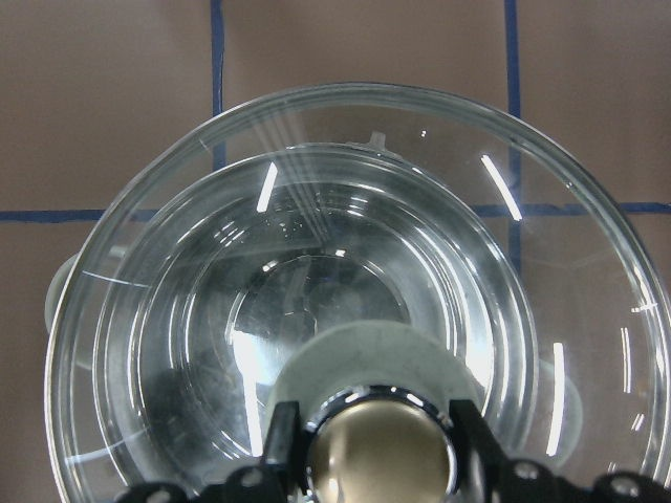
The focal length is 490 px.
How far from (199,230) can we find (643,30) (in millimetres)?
403

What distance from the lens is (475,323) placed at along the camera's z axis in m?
0.286

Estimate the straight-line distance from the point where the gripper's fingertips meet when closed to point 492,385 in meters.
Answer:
0.142

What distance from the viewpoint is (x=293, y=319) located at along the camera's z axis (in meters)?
0.298

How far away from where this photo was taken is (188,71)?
1.290ft

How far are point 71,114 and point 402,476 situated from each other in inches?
15.26

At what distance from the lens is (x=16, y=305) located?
1.279 feet

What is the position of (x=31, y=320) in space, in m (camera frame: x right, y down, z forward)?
(-0.245, 0.055, 0.390)

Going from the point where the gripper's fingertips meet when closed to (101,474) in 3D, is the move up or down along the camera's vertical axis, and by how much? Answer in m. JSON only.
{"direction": "down", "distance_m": 0.032}

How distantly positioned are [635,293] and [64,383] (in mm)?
228

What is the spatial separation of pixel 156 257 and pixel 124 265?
0.65 inches

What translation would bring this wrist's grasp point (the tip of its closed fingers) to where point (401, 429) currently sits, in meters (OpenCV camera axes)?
(0.005, -0.010, -0.029)

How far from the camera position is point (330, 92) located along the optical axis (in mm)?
192

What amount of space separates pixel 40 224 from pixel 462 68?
1.196 feet

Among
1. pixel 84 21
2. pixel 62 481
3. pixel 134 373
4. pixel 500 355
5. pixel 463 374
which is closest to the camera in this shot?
pixel 463 374

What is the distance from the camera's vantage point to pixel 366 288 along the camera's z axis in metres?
0.303

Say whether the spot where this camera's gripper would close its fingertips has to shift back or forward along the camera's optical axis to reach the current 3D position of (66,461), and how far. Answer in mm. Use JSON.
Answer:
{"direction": "forward", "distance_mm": 25}

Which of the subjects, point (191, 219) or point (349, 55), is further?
point (349, 55)

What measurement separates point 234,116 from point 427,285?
15.9cm

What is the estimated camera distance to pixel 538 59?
40.1 cm

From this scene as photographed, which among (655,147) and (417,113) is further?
(655,147)

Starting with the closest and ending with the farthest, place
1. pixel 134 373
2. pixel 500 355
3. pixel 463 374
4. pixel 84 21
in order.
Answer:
1. pixel 463 374
2. pixel 134 373
3. pixel 500 355
4. pixel 84 21

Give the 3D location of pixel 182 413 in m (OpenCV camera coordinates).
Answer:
(-0.078, 0.082, 0.246)

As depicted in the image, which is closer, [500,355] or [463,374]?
[463,374]

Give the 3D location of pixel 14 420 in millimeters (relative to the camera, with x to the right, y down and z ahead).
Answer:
(-260, 136, 390)

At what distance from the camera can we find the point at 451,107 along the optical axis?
0.197m

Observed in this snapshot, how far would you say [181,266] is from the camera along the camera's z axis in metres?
0.236
